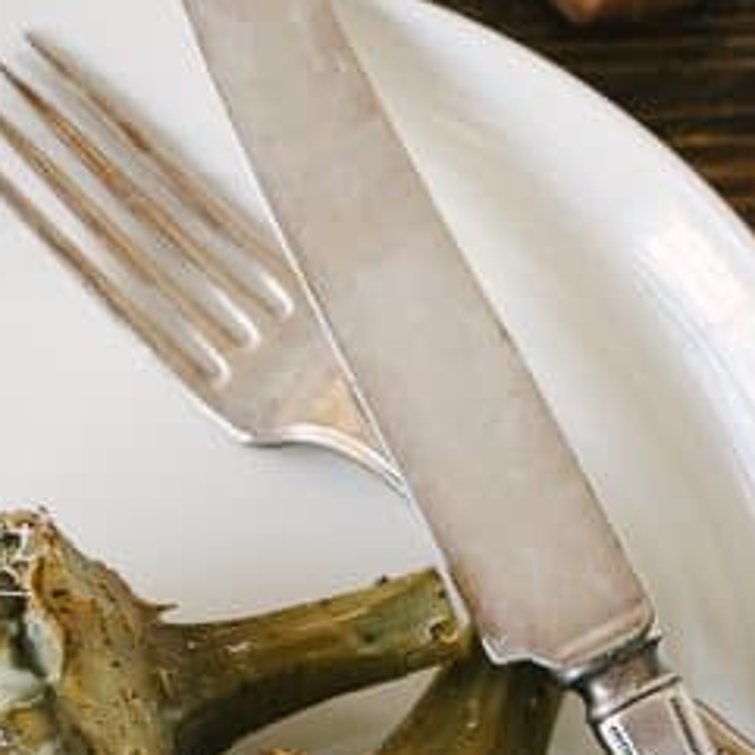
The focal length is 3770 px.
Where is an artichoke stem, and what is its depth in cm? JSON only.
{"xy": [305, 659], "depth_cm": 54.6}
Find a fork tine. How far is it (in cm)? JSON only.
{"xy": [145, 205], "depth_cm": 57.5}
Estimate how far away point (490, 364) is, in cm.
54.3
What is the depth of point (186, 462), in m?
0.575
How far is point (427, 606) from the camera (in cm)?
54.8
